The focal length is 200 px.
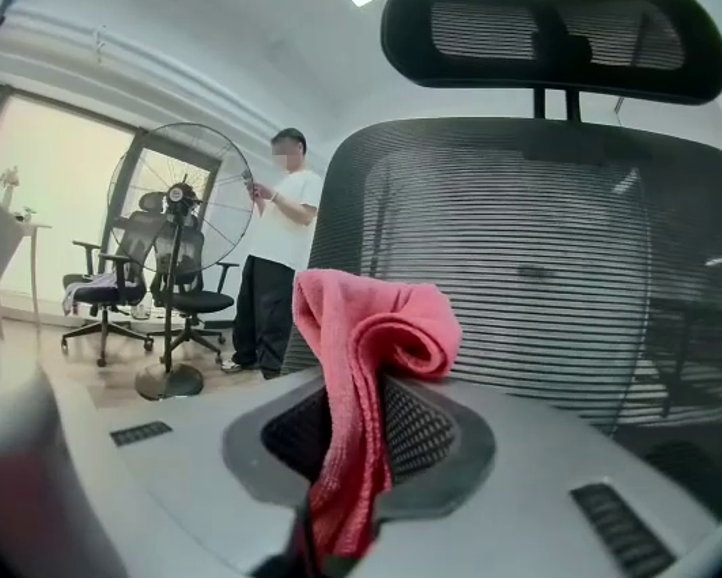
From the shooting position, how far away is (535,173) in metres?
0.121

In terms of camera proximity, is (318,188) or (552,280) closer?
(552,280)

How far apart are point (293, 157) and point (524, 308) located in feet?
4.899

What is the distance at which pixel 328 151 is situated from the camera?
7.408ft

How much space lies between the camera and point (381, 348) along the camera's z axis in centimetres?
9.6

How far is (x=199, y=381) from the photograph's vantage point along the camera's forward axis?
1038 mm

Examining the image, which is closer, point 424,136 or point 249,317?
point 424,136

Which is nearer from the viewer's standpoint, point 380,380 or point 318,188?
point 380,380

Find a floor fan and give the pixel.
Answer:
[181,237]

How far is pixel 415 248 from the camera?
15.4 centimetres

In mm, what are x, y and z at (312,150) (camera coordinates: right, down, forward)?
(-577, -1580, 2017)

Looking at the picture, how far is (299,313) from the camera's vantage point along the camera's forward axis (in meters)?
0.105

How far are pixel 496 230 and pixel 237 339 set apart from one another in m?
1.573

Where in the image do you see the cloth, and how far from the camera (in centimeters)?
(370, 333), 9.1 centimeters

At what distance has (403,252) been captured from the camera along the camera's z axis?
15.7cm

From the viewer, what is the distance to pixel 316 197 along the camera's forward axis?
118.2 centimetres

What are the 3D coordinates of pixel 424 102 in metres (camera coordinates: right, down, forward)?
(0.643, -1.871, 1.534)

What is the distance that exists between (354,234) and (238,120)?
7.448ft

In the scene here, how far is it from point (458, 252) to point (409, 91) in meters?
2.668
